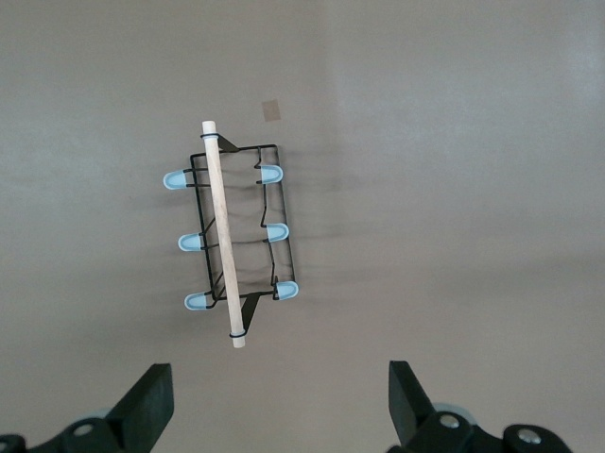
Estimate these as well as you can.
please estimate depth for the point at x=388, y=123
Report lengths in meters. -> about 0.553 m
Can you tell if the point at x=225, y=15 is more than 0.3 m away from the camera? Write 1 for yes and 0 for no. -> 1
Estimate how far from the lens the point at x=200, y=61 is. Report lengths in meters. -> about 0.533 m
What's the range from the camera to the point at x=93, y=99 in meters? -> about 0.535 m
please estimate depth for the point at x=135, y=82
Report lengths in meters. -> about 0.533 m
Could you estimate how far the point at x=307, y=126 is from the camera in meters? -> about 0.550 m
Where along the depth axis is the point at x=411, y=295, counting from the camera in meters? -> about 0.589 m
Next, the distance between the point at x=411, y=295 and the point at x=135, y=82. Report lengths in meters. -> about 0.533 m
